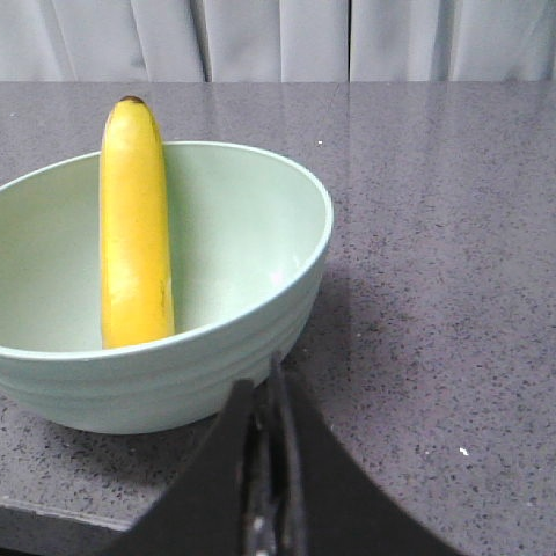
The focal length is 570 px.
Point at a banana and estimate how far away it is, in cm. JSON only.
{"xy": [134, 226], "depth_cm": 31.8}
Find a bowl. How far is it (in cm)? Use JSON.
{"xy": [8, 289], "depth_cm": 31.9}
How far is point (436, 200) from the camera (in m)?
0.473
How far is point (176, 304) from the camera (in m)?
0.364
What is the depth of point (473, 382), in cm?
30.8
